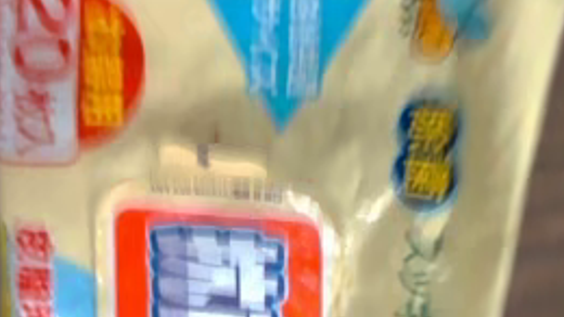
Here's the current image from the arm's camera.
Input: What distance is point (120, 55) from the camera at (centimetres)?
Output: ~13.8cm
Input: depth from camera for point (506, 46)
(Unit: centimetres)
Output: ~12.2cm
Input: Can you tell how far point (391, 196) is from the camera (centimetres)?
Output: ~12.9cm
Input: Depth reading at point (189, 209) (centimetres)?
Output: ~13.8cm
Input: Point (313, 298) is less than 20cm from camera, true? Return a boolean.
Output: true
Input: distance camera point (241, 311)
(Unit: centimetres)
Output: ~13.8cm
